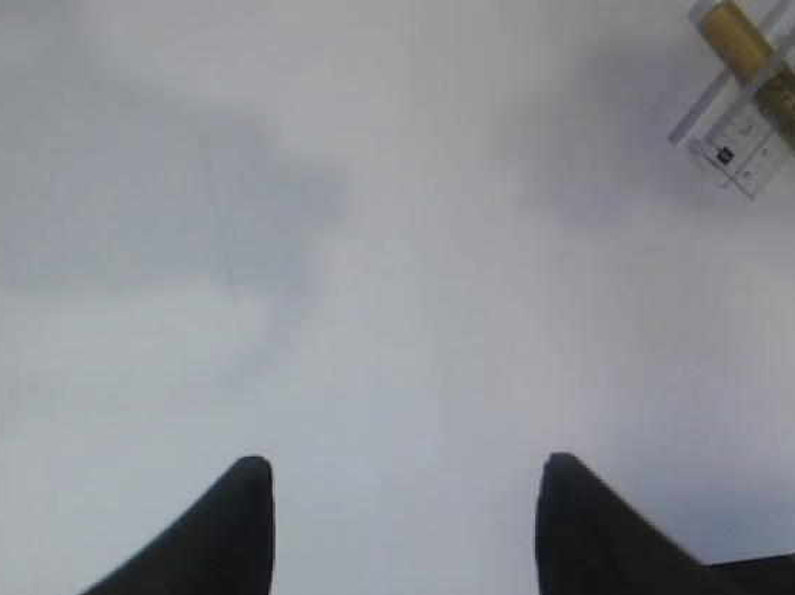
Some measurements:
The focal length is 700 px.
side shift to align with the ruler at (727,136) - Right 12.0 cm.
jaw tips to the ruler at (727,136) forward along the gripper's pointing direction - 16.8 cm.
